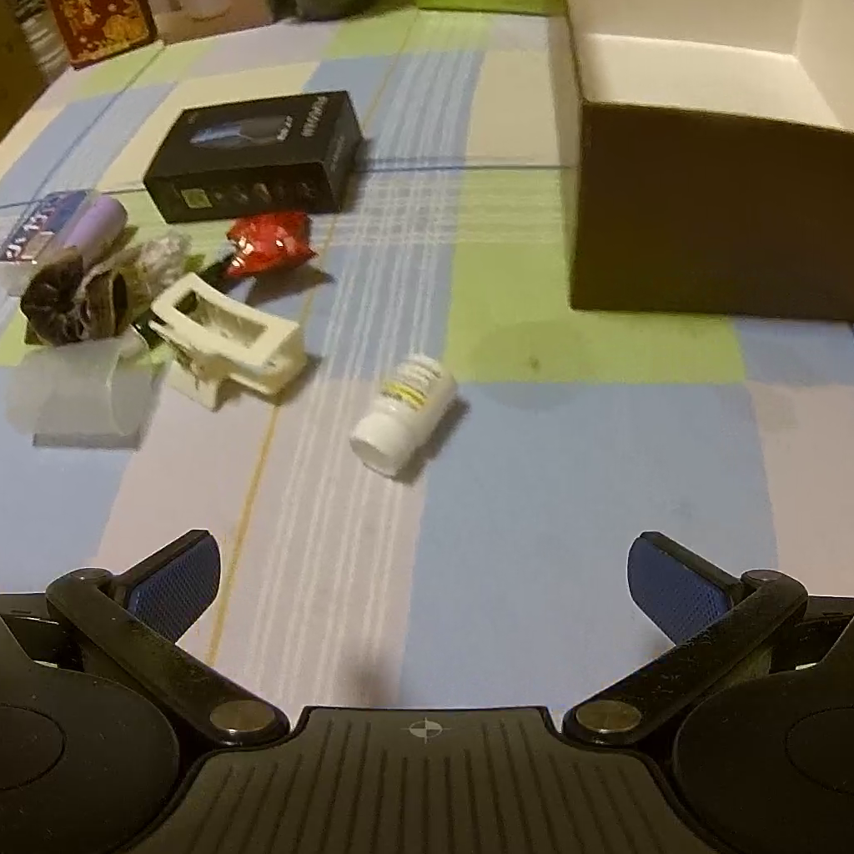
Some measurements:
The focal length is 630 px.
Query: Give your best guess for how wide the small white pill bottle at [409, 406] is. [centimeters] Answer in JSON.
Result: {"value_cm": 2.7}
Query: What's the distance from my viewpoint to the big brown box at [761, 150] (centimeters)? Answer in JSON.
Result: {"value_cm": 21.2}
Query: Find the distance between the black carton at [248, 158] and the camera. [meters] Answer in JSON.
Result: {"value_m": 0.355}
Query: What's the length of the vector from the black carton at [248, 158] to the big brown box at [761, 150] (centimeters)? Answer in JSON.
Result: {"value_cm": 28.6}
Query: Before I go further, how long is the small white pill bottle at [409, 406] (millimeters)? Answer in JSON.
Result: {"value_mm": 52}
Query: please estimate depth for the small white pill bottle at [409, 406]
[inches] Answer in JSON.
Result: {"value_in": 10.0}
